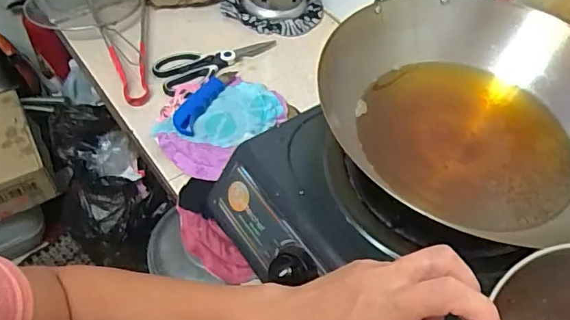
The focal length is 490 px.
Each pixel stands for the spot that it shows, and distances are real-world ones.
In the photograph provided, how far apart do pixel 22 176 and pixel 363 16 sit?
0.97 m

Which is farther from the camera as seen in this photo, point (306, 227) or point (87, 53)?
point (87, 53)

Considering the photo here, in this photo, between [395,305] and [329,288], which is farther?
[329,288]

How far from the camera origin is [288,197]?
0.50 metres

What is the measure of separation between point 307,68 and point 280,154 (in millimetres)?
261

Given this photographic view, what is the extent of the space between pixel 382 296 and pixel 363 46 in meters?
0.31

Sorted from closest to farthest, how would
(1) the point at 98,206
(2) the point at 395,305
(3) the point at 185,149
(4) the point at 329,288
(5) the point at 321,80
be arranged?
(2) the point at 395,305 → (4) the point at 329,288 → (5) the point at 321,80 → (3) the point at 185,149 → (1) the point at 98,206

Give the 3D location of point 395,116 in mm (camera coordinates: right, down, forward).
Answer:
(114, -45, 510)

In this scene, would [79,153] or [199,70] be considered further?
[79,153]

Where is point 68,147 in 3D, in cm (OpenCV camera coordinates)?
(-50.1, -2.9, 112.6)

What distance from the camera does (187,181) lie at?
2.032ft

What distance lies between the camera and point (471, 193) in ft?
1.58

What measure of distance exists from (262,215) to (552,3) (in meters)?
0.39

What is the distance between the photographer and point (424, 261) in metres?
0.30

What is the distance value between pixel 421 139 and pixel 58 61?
1.40 metres

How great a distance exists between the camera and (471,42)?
544 millimetres

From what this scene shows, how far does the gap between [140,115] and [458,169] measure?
42.6 centimetres

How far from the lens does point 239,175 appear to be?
1.736 feet

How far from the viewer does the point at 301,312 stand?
1.026 ft

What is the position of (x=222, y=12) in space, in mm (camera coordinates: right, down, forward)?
(-106, -249, 828)

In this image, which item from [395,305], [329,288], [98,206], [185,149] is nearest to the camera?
[395,305]

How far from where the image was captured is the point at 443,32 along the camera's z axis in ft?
1.80

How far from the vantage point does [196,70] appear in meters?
0.73
